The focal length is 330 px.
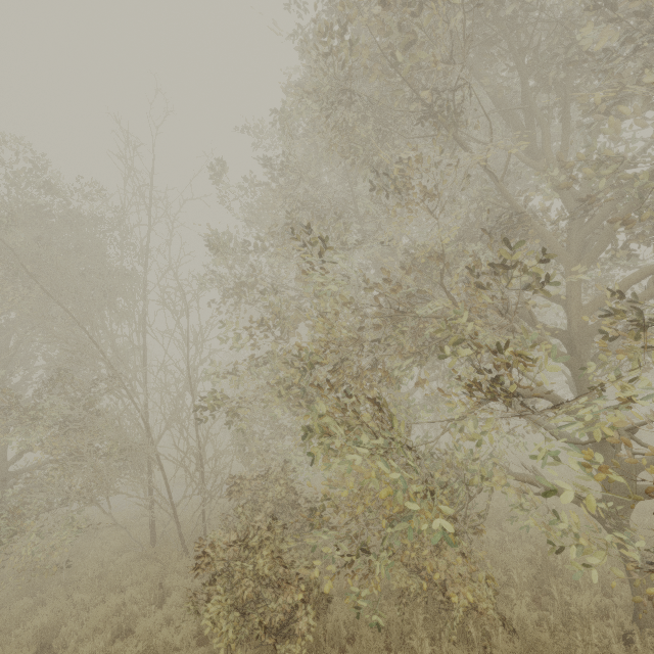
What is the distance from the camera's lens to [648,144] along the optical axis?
264 inches

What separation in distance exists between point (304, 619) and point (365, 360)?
1043 centimetres

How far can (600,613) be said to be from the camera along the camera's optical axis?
6355 mm

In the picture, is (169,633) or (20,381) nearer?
(169,633)

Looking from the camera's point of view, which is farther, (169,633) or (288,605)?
(169,633)

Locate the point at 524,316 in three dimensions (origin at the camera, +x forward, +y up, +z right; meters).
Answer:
(6.72, 0.22, 4.07)

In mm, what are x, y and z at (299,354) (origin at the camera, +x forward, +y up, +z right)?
(5621, -465, -465)

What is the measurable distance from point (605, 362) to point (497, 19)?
6.36 m

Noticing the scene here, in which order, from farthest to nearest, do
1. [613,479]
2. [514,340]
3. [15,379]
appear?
1. [15,379]
2. [514,340]
3. [613,479]

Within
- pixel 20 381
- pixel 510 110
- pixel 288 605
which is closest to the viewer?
pixel 288 605

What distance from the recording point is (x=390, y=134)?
269 inches

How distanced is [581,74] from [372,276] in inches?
275

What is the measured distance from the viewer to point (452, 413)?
9.99 metres

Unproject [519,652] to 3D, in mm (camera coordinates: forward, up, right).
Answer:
(5164, -5140, 3042)

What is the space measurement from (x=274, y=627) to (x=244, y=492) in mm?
2822

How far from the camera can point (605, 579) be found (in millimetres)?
6949

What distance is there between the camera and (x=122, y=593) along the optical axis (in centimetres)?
788

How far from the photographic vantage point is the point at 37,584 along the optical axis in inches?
330

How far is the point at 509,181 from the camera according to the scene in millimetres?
9203

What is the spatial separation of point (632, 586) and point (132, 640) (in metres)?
9.31

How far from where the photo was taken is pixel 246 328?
7031mm

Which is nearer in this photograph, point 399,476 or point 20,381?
point 399,476

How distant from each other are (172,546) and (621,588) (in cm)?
1057
